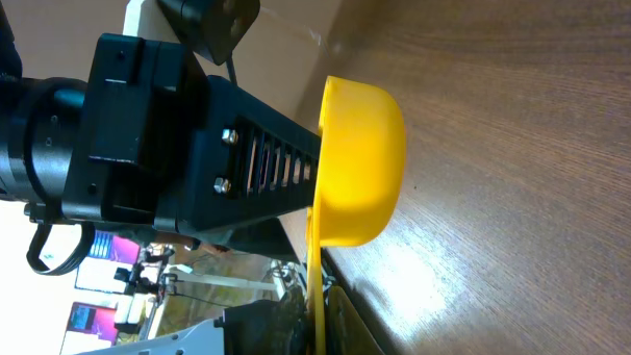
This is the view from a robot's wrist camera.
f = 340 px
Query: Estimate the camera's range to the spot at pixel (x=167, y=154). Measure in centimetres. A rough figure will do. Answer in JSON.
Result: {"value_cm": 13}
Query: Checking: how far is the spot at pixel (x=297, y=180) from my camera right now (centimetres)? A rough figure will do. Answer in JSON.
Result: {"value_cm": 15}
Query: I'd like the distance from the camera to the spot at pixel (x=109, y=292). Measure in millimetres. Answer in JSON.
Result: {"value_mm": 2364}
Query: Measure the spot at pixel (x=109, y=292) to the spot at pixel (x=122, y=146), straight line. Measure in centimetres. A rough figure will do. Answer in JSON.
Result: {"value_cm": 277}
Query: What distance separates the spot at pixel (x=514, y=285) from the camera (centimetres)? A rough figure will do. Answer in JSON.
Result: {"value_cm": 26}
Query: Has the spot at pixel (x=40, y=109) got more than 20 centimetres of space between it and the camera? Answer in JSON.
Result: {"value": false}
